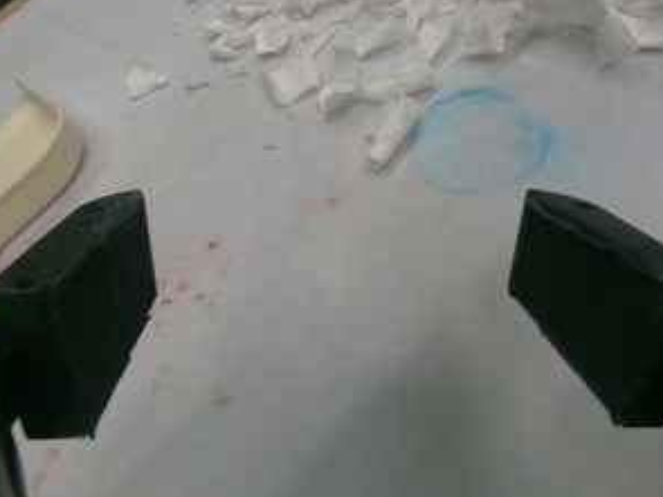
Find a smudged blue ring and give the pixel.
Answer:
(482, 140)

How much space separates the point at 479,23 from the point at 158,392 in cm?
18.5

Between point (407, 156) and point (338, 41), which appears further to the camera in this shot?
point (338, 41)

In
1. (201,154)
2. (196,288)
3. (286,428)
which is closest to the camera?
(286,428)

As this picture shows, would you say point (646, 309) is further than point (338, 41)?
No

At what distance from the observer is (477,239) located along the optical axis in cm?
14.8

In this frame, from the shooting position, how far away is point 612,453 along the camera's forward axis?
4.29 inches

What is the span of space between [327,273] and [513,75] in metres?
0.102

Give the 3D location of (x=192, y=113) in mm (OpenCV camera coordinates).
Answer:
(-65, -63, 225)

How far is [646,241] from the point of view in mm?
78

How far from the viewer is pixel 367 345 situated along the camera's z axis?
0.453 ft

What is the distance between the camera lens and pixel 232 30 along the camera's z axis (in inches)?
10.15

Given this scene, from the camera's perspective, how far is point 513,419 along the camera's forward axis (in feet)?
0.386

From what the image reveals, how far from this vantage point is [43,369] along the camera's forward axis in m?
0.069

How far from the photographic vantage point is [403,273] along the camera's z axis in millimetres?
148

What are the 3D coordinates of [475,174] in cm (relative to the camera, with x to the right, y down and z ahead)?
(4.7, -2.4, 16.1)

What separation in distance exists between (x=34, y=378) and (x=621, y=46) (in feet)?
0.636

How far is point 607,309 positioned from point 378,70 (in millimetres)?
149
